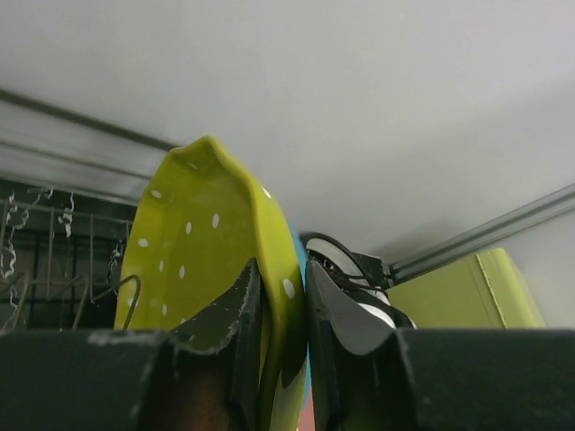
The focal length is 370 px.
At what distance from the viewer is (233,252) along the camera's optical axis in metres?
0.190

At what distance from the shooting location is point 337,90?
0.280 m

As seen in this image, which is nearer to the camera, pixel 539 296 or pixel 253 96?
pixel 253 96

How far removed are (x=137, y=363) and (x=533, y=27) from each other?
32.9 cm

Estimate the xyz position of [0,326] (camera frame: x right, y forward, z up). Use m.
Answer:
(-0.201, 0.254, -0.078)

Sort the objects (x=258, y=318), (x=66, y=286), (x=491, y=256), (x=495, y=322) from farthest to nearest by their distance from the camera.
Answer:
(x=491, y=256) → (x=495, y=322) → (x=66, y=286) → (x=258, y=318)

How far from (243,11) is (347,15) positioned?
6.4 centimetres

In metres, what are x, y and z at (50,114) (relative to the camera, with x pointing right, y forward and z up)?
(-0.162, 0.248, 0.069)

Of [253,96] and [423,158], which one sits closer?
[253,96]

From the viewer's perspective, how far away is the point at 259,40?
0.230 m

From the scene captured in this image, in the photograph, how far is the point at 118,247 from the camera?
1.113ft

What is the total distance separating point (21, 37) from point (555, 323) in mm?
684

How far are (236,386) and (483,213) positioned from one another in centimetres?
59.9

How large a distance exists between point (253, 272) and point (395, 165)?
0.302 metres

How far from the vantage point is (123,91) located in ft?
0.806

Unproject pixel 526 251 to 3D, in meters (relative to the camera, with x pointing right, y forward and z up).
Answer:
(0.380, 0.574, -0.058)

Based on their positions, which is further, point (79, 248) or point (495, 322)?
point (495, 322)

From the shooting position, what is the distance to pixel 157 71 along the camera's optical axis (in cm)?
23.7

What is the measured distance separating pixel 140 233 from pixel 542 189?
54.2cm

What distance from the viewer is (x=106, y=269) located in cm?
32.2

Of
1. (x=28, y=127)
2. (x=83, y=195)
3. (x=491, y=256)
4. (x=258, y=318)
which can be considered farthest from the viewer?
(x=491, y=256)

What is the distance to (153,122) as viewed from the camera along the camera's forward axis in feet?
0.904

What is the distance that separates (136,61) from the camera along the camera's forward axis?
228 mm
